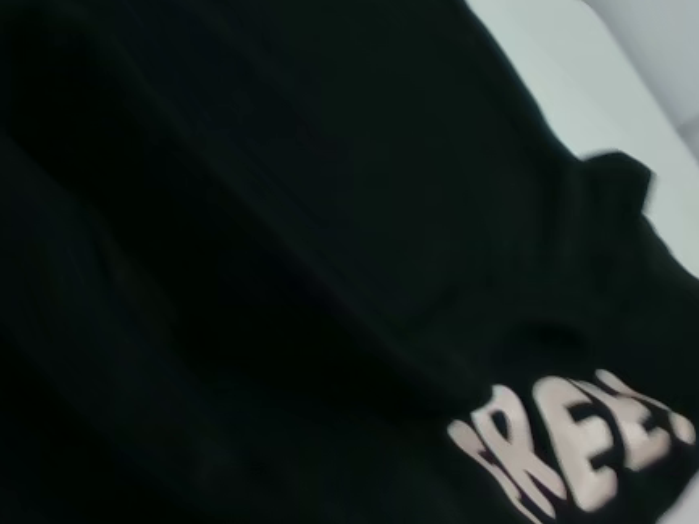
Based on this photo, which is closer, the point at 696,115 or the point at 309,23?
the point at 309,23

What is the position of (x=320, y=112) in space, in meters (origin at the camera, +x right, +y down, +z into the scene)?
(-0.013, -0.066, 0.429)

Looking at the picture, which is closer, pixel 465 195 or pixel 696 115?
pixel 465 195

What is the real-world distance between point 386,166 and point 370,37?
9.3cm

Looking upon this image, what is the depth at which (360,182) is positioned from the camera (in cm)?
42.4

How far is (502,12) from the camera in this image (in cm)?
73.2

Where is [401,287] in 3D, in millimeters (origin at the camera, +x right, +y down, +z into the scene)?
(21, 11, 404)

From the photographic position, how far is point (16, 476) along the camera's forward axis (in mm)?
228

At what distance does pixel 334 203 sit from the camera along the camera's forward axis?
0.403m

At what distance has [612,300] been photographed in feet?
1.715

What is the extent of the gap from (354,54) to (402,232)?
0.354 feet

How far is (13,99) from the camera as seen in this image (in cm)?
28.5

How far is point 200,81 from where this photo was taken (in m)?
0.379

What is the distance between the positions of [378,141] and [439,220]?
0.151ft

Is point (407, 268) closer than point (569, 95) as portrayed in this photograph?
Yes

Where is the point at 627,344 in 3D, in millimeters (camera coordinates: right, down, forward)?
(139, 41, 505)

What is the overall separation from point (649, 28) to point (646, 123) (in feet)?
0.457

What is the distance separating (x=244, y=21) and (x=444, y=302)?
0.491ft

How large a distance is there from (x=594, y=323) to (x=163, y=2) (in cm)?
26.2

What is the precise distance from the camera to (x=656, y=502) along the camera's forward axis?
443 millimetres

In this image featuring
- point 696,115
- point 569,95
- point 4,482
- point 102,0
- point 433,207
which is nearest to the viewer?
point 4,482

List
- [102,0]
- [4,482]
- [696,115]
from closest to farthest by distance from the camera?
[4,482] < [102,0] < [696,115]

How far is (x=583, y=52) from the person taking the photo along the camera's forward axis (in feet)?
2.768
